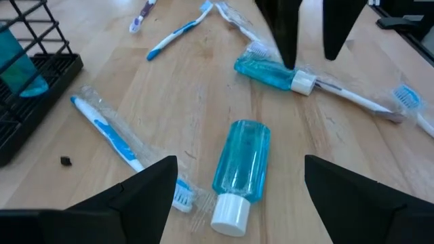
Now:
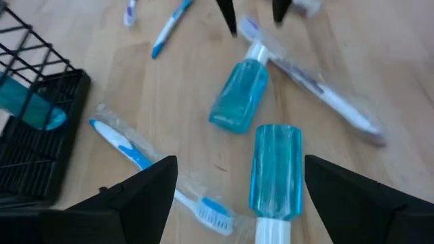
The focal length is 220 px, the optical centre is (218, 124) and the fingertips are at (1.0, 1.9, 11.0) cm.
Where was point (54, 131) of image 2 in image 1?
[30, 99]
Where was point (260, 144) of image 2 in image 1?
[232, 134]
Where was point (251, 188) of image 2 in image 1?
[218, 169]
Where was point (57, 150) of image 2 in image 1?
[28, 114]
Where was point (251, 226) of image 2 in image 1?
[211, 203]
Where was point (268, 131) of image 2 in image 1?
[241, 124]
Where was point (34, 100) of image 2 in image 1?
[23, 61]
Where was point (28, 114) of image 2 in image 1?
[10, 73]
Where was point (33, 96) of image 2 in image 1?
[23, 57]
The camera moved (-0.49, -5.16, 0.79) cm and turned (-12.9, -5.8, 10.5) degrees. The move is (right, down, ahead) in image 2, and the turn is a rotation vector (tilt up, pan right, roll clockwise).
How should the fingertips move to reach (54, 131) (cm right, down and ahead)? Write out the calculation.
Same point in image 1: (30, 99)
Lens distortion: small
With the camera's turn undone = (30, 99) rotated by (12.9, 5.8, -10.5) degrees = (55, 83)
Parallax in y = 83 - 131 = -48 px
Pixels from centre = 83 - 124 = -41 px
Depth = (focal length × move down - pixels from centre × move ahead) / parallax = (220 × (-5.16) - (-41) × 0.79) / (-48) = (-1135.2 - (-32.39)) / (-48) = -1102.81 / (-48) = 23.0 cm
Right of the camera ≈ -17.4 cm
Down from the camera ≈ 0.7 cm
From the fingertips = (right, down, depth) - fingertips = (-17.4, 0.7, 23.0) - (1.0, 1.9, 11.0) = (-18.4, -1.2, 12.0) cm
Between the fingers? no
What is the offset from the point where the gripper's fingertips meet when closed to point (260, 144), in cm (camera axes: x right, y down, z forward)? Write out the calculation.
Same point in image 1: (232, 134)
Lens distortion: small
With the camera's turn undone = (232, 134) rotated by (12.9, 5.8, -10.5) degrees = (252, 79)
Parallax in y = 79 - 144 = -65 px
Pixels from centre = 79 - 124 = -45 px
Depth = (focal length × move down - pixels from centre × move ahead) / parallax = (220 × (-5.16) - (-45) × 0.79) / (-65) = (-1135.2 - (-35.55)) / (-65) = -1099.65 / (-65) = 16.9 cm
Right of the camera = (x - centre x) × depth / focal length = (260 - 218) × 16.9 / 220 = 3.2 cm
Down from the camera = (y - centre y) × depth / focal length = (144 - 124) × 16.9 / 220 = 1.5 cm
From the fingertips = (right, down, depth) - fingertips = (3.2, 1.5, 16.9) - (1.0, 1.9, 11.0) = (2.2, -0.4, 5.9) cm
Between the fingers? no
